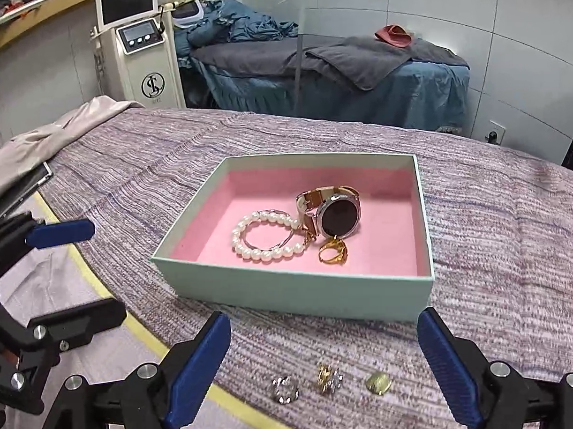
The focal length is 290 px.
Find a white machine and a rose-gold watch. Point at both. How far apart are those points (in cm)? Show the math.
White machine: at (133, 37), depth ≈ 91.6 cm
Rose-gold watch: at (329, 210), depth ≈ 23.7 cm
Gap in the image plane ≈ 133.7 cm
Depth gap = 91.6 − 23.7 = 67.9 cm
Distance = √(gap in the image plane² + depth gap²) = √(133.7² + 67.9²) = 150.0 cm
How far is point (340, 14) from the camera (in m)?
1.38
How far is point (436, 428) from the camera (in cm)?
13.2
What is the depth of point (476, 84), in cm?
105.0
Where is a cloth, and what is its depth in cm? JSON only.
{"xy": [360, 62], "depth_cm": 72.9}
